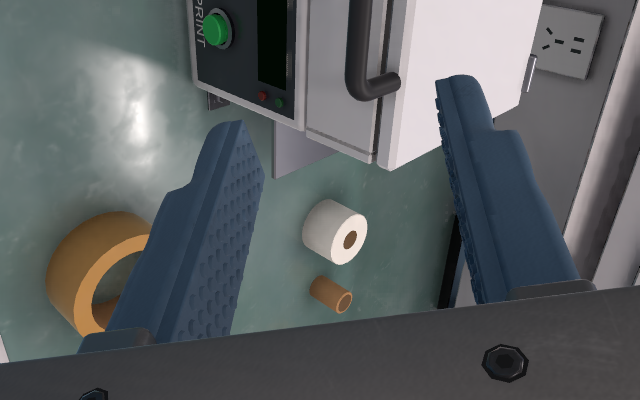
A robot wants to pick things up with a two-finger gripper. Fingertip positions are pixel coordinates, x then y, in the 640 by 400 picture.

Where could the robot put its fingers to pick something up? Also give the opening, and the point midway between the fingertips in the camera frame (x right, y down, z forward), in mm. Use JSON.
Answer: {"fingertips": [[314, 261], [348, 198]], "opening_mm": 89, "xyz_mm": [14, 37, 698]}

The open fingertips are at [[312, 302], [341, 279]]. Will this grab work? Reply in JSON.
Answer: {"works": true}

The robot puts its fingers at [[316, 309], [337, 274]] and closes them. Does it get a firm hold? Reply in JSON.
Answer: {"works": true}

